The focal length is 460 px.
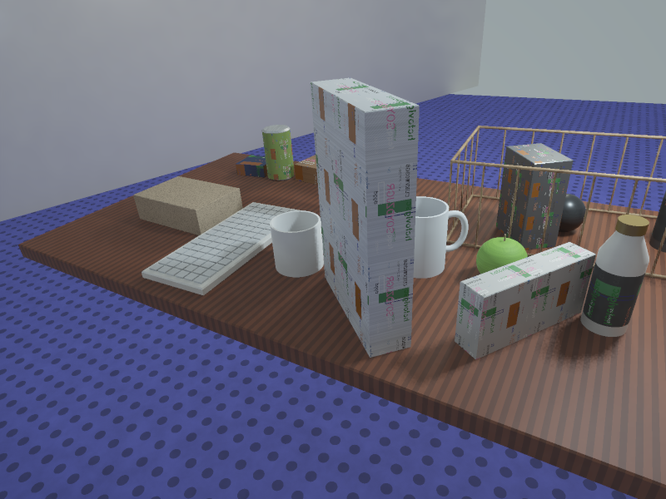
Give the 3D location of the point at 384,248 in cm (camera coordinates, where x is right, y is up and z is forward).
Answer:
(5.4, 0.1, 48.2)

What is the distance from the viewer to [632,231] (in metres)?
0.502

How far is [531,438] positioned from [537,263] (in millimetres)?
204

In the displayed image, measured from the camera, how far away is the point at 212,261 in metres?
0.744

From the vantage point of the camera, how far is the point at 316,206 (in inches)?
37.67

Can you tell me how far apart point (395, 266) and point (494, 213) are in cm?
46.3

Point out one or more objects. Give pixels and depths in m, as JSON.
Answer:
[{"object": "mug", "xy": [297, 245], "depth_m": 0.691}, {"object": "can", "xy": [278, 152], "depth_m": 1.065}, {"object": "bottle", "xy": [617, 278], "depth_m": 0.521}]

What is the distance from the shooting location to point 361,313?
1.792ft

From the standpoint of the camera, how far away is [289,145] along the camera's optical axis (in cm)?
107.5

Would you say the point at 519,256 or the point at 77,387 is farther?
the point at 77,387

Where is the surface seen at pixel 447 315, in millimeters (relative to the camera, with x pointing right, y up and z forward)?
(154, -89, 613)

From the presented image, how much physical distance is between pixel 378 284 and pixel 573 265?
24.3 cm

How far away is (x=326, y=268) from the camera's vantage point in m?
0.688

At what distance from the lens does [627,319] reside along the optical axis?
0.548 m

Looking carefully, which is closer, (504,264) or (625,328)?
(625,328)

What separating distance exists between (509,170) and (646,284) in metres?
0.261

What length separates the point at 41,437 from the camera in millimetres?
1286

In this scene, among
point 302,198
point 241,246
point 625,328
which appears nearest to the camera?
point 625,328
